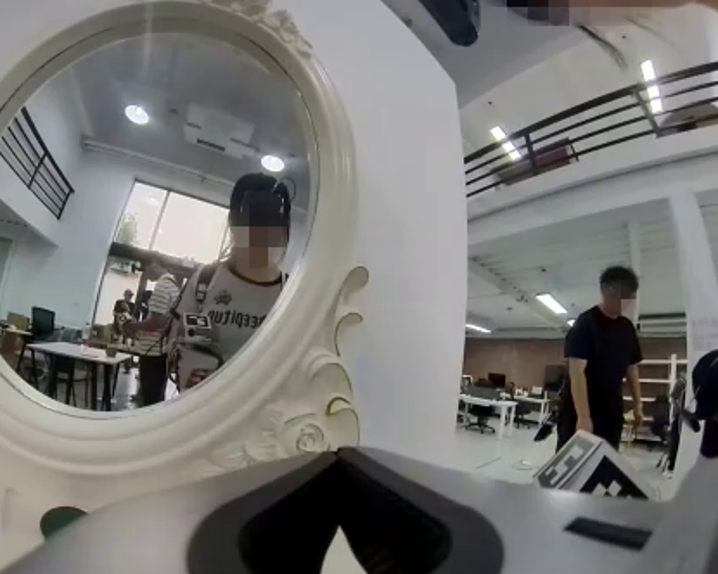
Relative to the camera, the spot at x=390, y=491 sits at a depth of 0.065 m.
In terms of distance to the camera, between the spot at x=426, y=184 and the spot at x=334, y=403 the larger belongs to the spot at x=426, y=184.
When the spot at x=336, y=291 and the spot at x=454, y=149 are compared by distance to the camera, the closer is the spot at x=336, y=291.
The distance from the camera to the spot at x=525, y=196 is 2.797 m.
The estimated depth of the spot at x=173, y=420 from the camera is 0.190 m.
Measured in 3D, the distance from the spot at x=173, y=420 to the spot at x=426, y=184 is 0.572 m.
